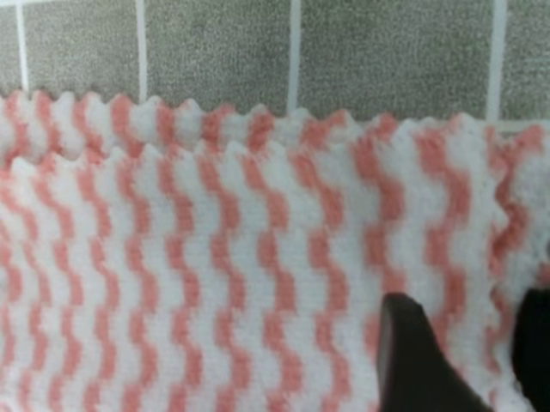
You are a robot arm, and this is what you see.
Input: Depth estimate for point column 296, row 137, please. In centimeters, please. Just the number.
Output: 13.5
Input: Which one is closer to the lens, point column 104, row 297 or point column 270, row 84, in this image?
Output: point column 270, row 84
Input: hey which is further back, point column 217, row 269 or point column 488, row 194
Output: point column 217, row 269
Input: Please verify whether the lens is less than 8 cm from point column 547, row 299.
Output: no
